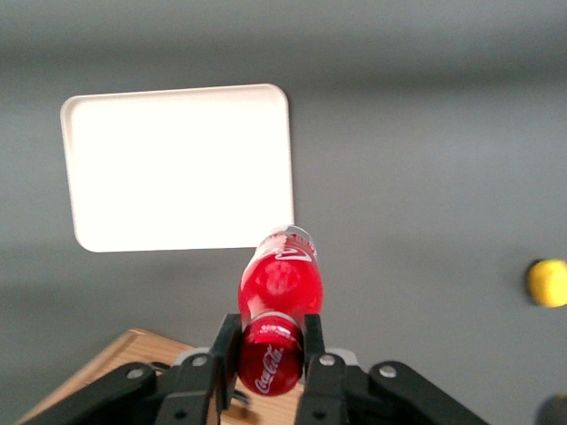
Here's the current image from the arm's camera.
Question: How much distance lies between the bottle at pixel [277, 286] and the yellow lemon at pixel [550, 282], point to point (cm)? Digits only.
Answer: 56.9

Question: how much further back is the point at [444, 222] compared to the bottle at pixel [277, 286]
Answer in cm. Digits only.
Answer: 40.1

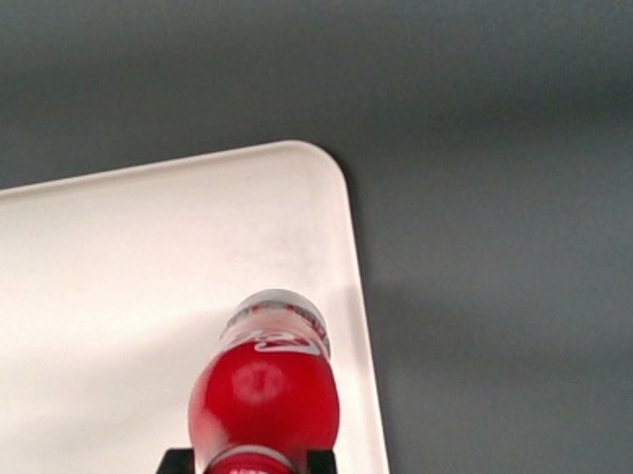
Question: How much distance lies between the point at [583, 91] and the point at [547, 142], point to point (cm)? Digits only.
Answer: 3.6

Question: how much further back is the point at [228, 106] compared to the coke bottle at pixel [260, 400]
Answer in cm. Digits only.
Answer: 21.5

